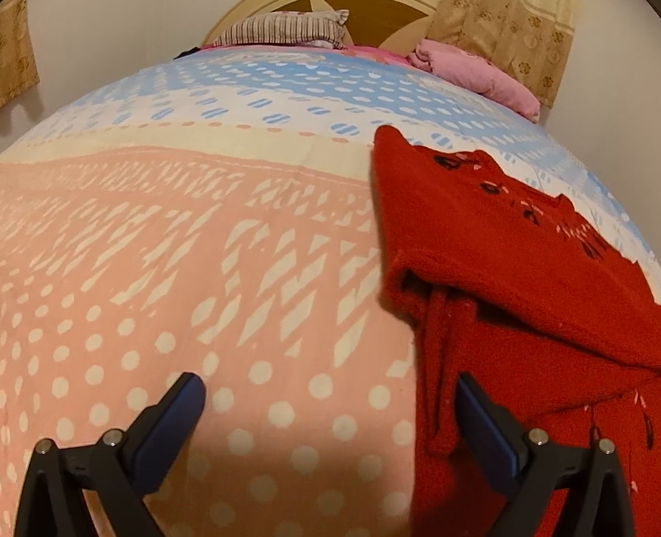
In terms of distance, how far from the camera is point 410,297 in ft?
0.422

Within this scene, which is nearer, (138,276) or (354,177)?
(138,276)

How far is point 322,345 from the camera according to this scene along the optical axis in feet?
0.383

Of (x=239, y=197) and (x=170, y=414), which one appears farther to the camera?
(x=239, y=197)

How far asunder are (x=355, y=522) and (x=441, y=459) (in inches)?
1.56

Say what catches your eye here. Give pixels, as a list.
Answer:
- striped pillow [284, 29]

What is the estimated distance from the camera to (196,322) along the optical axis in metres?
0.117

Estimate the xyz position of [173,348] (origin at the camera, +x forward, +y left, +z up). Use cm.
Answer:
(10.7, 6.7, -3.3)

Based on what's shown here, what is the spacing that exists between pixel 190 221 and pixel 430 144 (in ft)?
0.869

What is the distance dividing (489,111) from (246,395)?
0.872 meters

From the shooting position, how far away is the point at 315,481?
0.261 feet

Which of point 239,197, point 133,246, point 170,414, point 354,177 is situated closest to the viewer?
point 170,414

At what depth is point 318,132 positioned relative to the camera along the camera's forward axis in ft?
0.872

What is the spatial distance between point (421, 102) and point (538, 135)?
1.744 feet

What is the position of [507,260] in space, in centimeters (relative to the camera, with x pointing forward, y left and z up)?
(14.4, -10.1, 0.6)

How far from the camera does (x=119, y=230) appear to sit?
0.149 m

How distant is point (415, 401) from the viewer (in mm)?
104

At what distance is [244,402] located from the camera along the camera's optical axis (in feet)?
0.315
